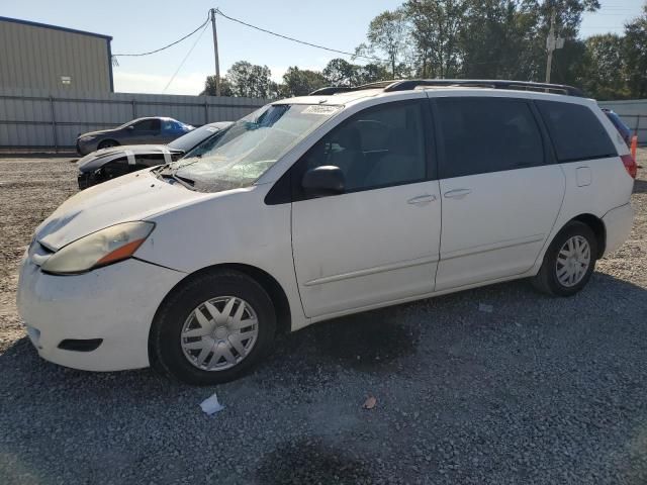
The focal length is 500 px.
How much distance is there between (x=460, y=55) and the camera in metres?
52.2

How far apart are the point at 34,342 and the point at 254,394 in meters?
1.30

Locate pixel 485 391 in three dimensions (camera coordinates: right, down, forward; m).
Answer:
(0.99, 0.91, 3.06)

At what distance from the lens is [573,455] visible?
2500 millimetres

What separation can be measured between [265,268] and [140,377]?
1.08 m

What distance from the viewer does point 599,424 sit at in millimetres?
2748

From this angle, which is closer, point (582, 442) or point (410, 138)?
point (582, 442)

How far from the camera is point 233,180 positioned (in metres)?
3.25

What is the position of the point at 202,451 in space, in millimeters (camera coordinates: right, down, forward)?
(-606, 1046, 2529)

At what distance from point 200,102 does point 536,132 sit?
68.8ft

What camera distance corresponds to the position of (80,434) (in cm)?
263

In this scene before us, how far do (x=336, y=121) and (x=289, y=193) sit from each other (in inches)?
24.4

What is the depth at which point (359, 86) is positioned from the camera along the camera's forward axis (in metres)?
4.52

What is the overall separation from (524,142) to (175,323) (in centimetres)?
302

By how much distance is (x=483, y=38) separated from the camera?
50344mm

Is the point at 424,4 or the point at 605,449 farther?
the point at 424,4

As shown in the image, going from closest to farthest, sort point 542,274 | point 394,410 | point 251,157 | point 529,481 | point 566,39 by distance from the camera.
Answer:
1. point 529,481
2. point 394,410
3. point 251,157
4. point 542,274
5. point 566,39

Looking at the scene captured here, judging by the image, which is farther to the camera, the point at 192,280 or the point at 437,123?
the point at 437,123

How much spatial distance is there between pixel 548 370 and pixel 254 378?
6.30 ft

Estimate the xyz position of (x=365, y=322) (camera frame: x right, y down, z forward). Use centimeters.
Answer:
(33, 63, 396)

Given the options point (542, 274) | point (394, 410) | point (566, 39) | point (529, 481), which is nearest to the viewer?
point (529, 481)

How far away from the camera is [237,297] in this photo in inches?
118

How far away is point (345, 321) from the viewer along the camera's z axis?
3982mm
